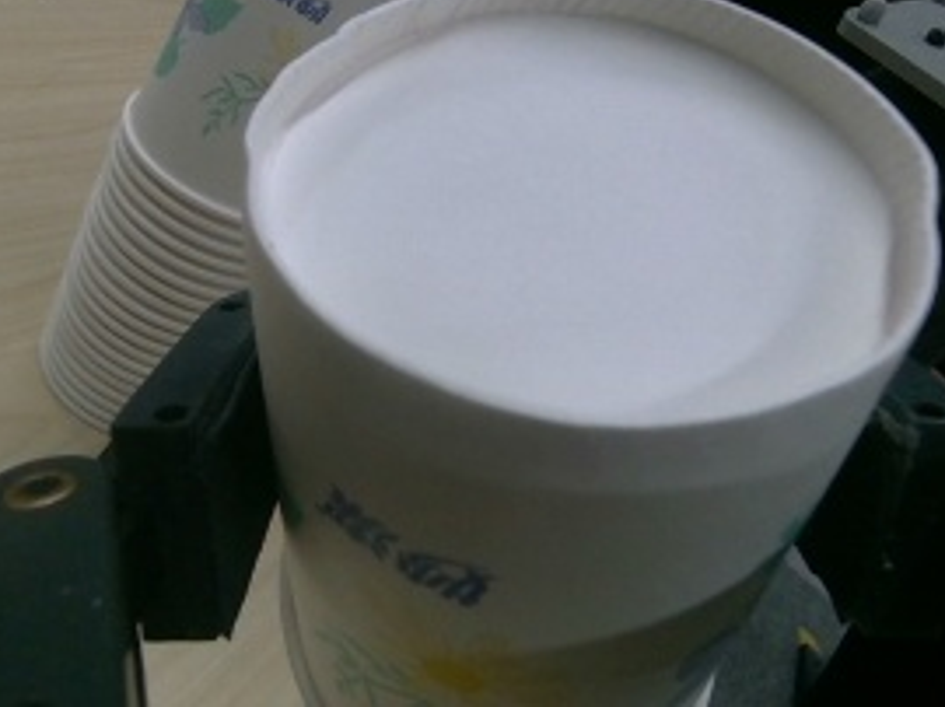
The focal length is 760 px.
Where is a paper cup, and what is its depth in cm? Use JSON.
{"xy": [593, 208], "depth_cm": 6.7}
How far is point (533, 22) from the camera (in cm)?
8.3
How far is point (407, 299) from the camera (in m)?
0.061
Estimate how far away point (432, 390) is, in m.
0.052
